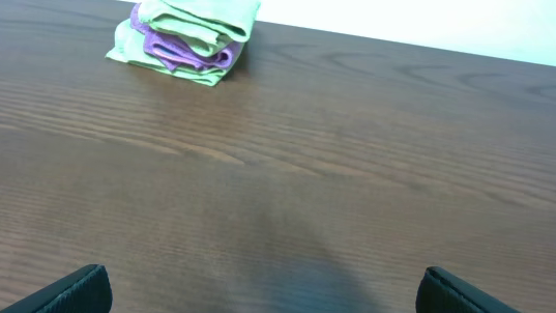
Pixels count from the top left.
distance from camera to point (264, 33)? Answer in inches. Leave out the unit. 21.4
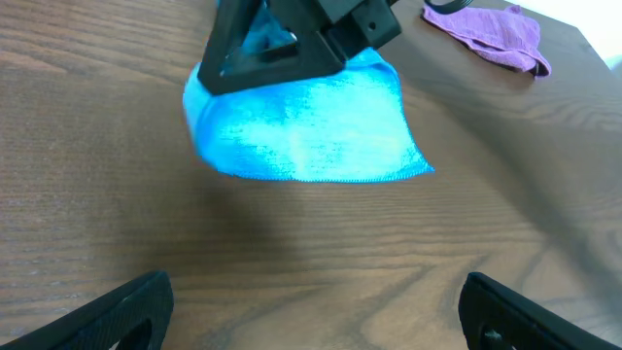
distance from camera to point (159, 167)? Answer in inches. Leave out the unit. 9.0
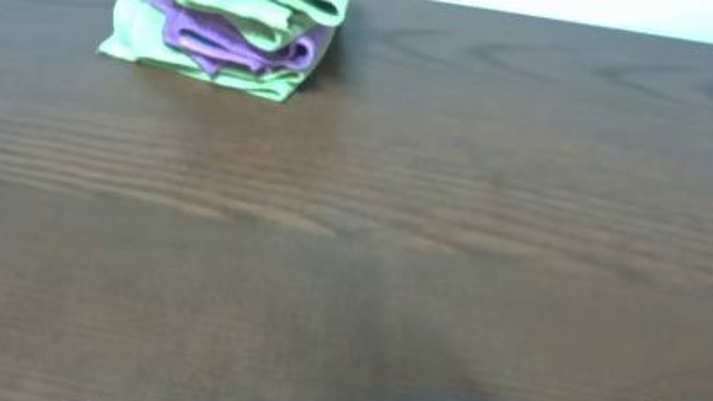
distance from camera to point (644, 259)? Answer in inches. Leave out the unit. 13.1
